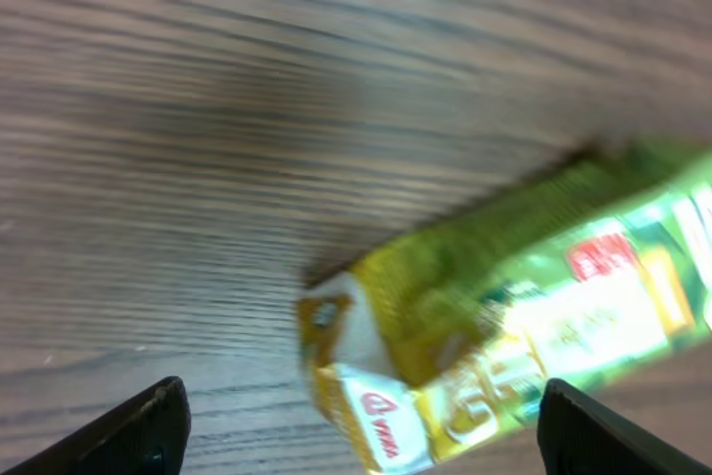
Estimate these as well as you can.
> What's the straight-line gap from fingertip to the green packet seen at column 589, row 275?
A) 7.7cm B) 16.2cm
A
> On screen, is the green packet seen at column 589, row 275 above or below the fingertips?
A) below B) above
B
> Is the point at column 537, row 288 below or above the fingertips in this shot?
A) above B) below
A
